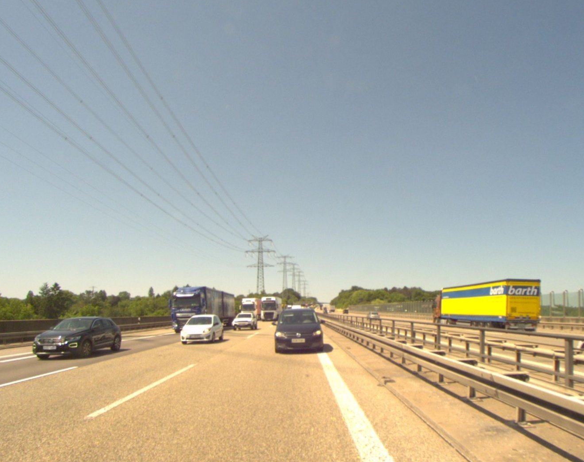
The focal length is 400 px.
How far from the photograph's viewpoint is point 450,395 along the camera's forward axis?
6435 mm

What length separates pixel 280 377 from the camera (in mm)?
9320

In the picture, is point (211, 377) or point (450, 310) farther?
point (450, 310)

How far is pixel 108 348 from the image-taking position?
53.1ft

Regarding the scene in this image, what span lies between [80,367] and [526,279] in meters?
26.9

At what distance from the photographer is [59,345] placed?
1408 cm

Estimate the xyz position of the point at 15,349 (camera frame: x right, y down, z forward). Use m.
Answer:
(-14.42, 6.12, 20.41)

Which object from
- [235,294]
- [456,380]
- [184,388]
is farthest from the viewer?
[235,294]

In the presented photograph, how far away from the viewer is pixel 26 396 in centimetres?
821

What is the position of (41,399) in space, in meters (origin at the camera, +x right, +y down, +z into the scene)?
(-5.12, 3.40, 7.77)

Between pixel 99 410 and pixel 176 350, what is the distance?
11209mm

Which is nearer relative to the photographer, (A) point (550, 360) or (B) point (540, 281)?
(A) point (550, 360)

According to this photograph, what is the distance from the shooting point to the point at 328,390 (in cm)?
770

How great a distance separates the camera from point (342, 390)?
7741 mm

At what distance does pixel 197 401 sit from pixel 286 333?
6.77 metres

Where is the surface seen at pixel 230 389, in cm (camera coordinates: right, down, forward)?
(-134, 338, 820)

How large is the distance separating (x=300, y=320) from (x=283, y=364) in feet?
15.5

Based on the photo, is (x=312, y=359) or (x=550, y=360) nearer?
(x=550, y=360)

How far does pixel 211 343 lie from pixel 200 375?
1077cm

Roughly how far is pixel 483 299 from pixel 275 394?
3026 cm

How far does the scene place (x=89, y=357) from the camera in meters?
14.8

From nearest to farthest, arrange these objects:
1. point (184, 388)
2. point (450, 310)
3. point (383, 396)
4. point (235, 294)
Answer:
1. point (383, 396)
2. point (184, 388)
3. point (450, 310)
4. point (235, 294)

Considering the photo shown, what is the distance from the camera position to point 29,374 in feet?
36.9
